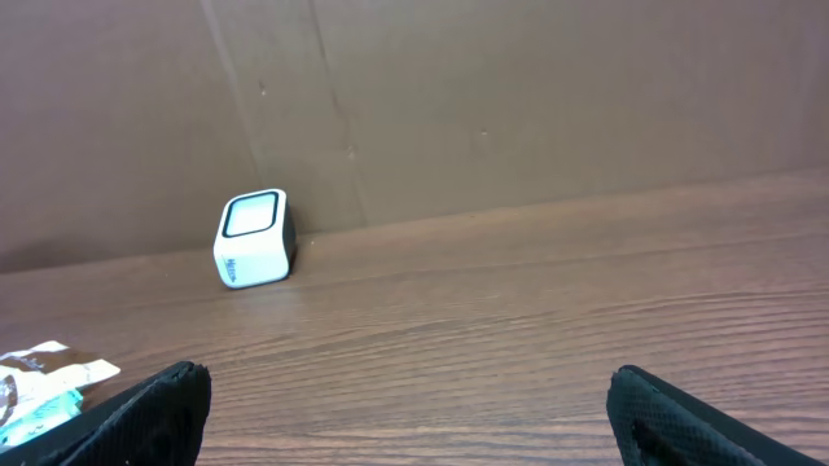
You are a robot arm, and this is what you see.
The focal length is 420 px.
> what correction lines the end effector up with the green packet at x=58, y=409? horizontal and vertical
Left: 28.6 centimeters; down: 20.1 centimeters.
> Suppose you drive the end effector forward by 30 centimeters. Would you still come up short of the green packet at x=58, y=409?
No.
